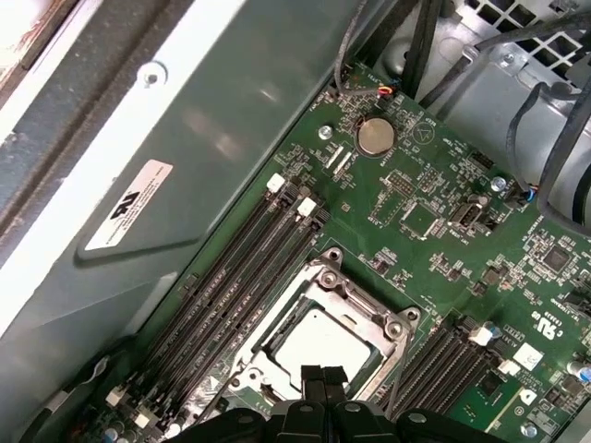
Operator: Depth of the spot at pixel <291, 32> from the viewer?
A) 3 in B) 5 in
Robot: B
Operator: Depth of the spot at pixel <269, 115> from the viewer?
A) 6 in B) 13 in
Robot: A
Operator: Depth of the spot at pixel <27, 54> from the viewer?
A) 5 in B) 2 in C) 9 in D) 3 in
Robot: C
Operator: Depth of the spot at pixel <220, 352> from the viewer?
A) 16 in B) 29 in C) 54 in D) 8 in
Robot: D
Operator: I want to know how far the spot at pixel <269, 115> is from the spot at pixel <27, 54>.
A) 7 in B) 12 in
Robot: A
